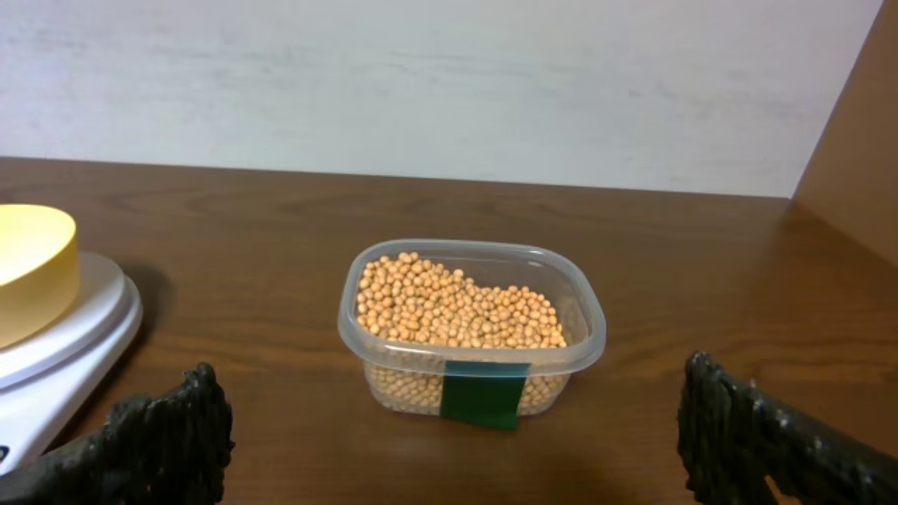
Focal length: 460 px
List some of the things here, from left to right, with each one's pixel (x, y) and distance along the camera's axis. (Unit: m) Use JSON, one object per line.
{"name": "yellow bowl", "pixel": [38, 246], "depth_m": 0.309}
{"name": "white kitchen scale", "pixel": [45, 376], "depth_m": 0.268}
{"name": "clear plastic container", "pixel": [404, 378], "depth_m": 0.260}

